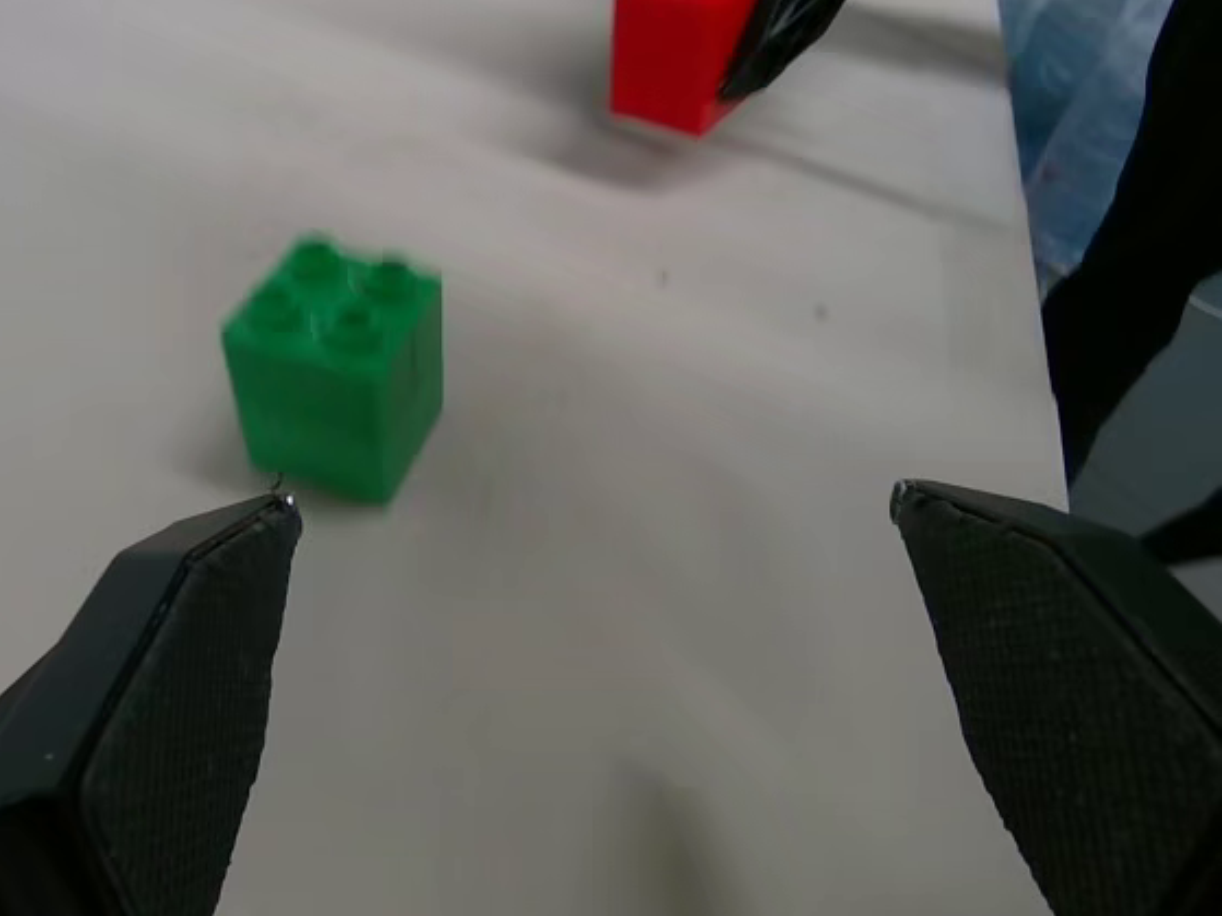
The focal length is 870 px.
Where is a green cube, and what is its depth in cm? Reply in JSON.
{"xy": [333, 370], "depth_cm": 15.9}
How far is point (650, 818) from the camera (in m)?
0.145
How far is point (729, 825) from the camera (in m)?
0.143
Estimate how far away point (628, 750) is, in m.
0.152
